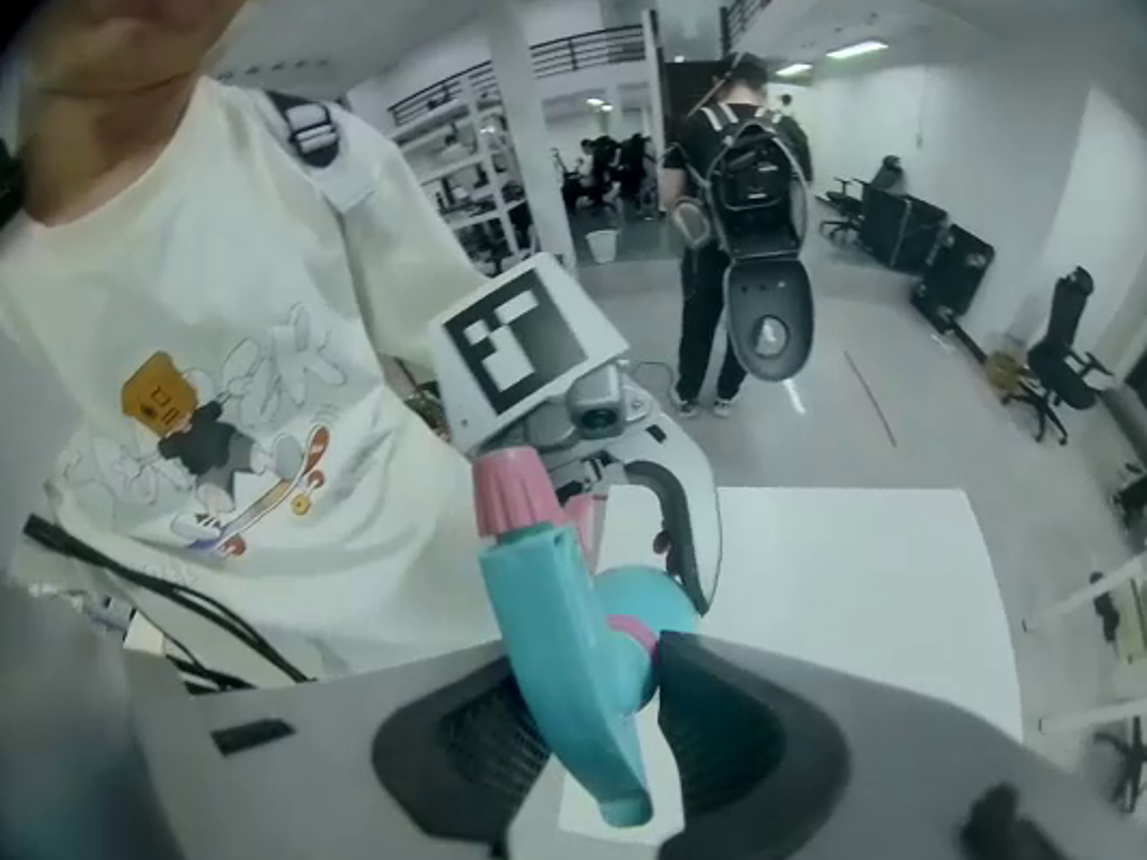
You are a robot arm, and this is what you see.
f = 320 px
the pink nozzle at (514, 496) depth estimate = 6.1 cm
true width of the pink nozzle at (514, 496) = 1.6 cm
